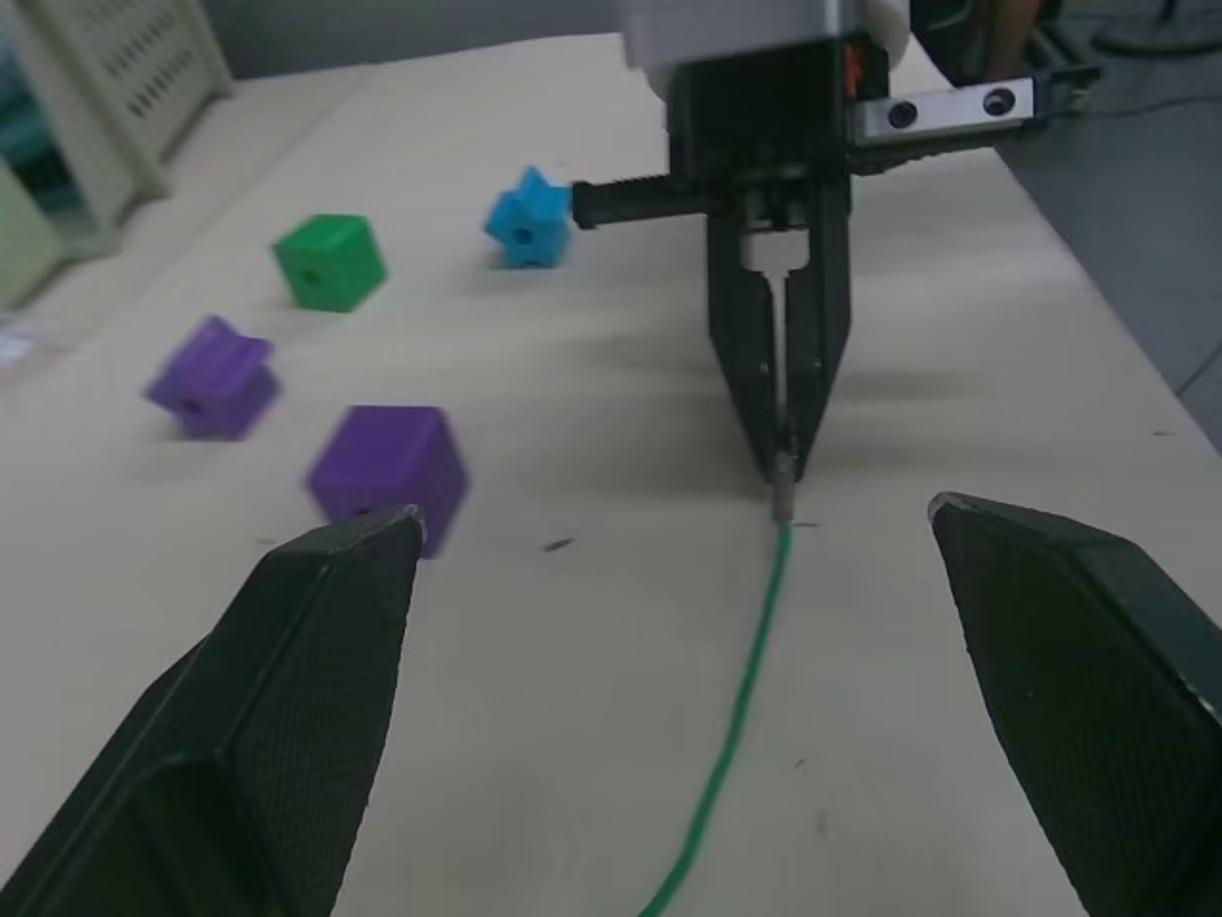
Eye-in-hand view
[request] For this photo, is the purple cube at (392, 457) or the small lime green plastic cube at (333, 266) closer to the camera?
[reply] I'd say the purple cube.
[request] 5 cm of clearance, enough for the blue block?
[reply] Yes
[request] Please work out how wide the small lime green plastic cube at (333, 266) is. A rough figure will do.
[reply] I'd estimate 4 cm.
